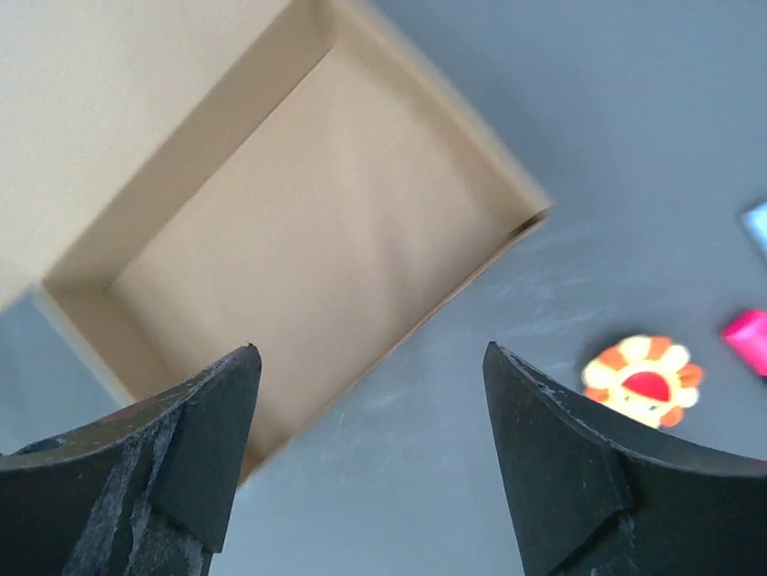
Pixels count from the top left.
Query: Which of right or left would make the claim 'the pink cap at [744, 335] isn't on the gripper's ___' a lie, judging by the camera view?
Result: right
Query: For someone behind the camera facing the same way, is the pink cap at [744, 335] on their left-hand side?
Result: no
